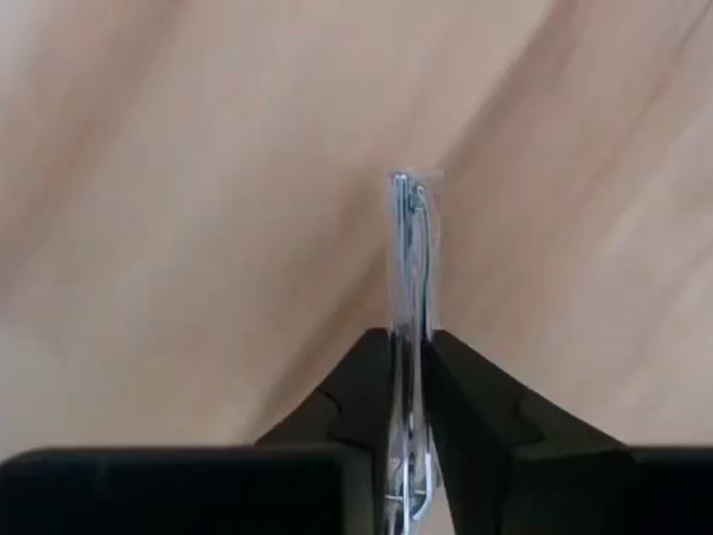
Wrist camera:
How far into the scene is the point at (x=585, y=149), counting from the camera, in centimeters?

Around 12.2 centimeters

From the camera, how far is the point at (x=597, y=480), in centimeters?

Around 3.9 centimeters

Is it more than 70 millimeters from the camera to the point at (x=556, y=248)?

Yes

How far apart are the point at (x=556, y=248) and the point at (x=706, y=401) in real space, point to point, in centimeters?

Around 6.3 centimeters

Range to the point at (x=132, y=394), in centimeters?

Around 11.8 centimeters

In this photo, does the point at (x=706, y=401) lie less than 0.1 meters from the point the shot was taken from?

No

